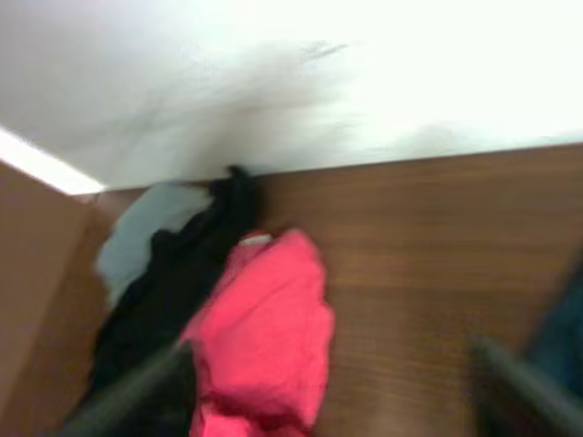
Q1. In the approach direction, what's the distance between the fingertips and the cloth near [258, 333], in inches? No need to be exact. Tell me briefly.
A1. About 9 inches.

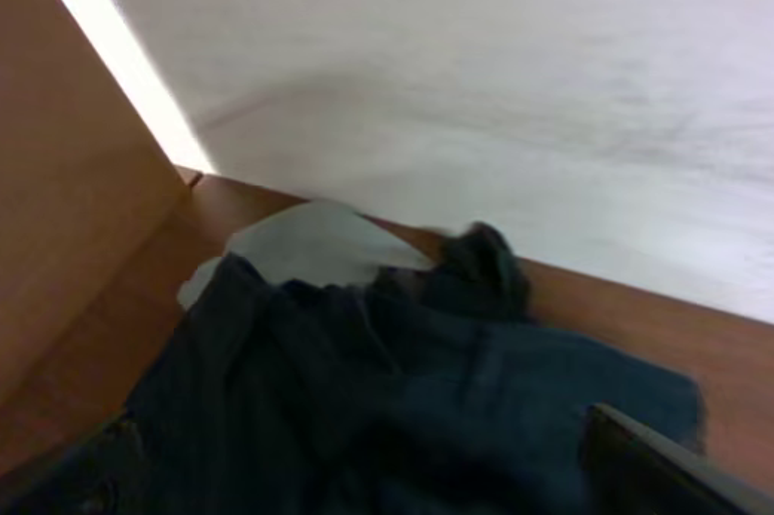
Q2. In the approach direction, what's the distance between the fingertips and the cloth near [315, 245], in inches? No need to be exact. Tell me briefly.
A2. About 12 inches.

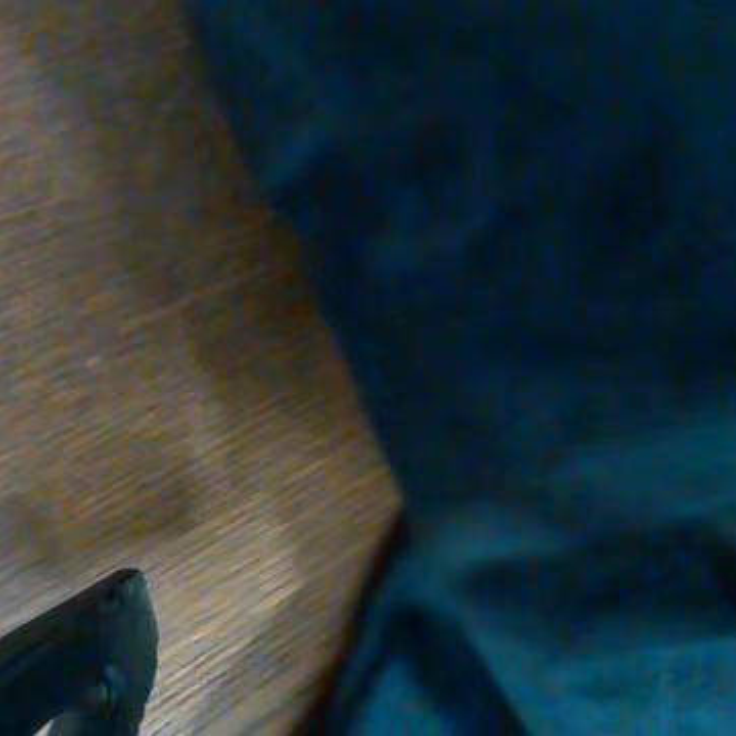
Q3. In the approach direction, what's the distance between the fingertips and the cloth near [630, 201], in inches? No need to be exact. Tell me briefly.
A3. About 2 inches.

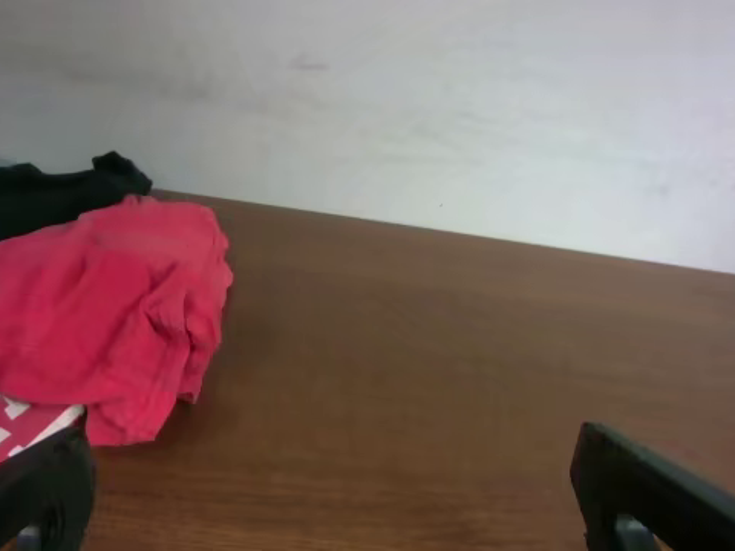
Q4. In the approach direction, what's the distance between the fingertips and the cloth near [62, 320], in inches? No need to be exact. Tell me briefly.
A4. About 7 inches.

